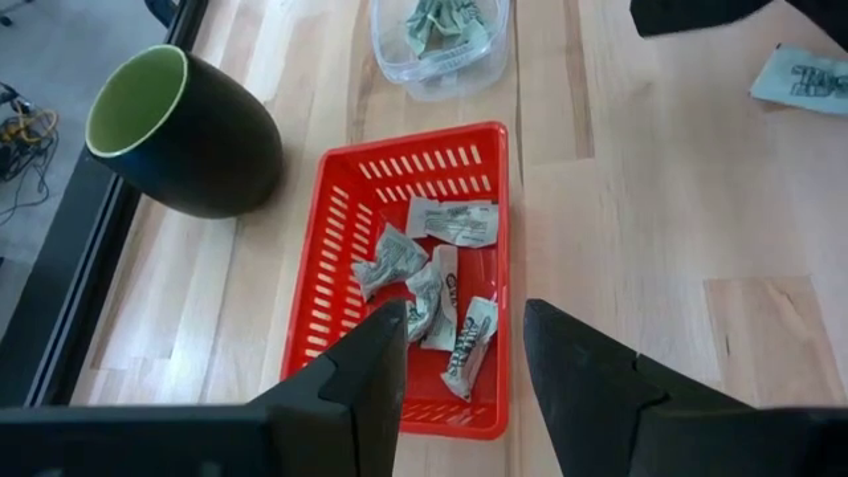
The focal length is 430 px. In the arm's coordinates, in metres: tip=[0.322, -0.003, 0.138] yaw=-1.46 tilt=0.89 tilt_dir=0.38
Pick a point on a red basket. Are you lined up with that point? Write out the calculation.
Red basket: pixel (347, 225)
Spot straight below the gripper: (518, 380)
Offset right in the image: about -0.097 m
Offset up in the image: about 0.100 m
Image right, in the arm's axes = (cos(yaw), sin(yaw)) = (cos(-1.46), sin(-1.46)) = (0.111, -0.994)
Image up, in the arm's axes = (-sin(yaw), cos(yaw)) = (0.994, 0.111)
Move = offset right * image right + offset up * image up = -0.097 * (0.111, -0.994) + 0.100 * (0.994, 0.111) = (0.089, 0.108) m
Target = tip + move = (0.322, -0.003) + (0.089, 0.108) = (0.411, 0.105) m
Length of the move = sqrt(0.089^2 + 0.108^2) = 0.140 m
Lined up (within 0.02 m)? 0.140 >= 0.02, so no
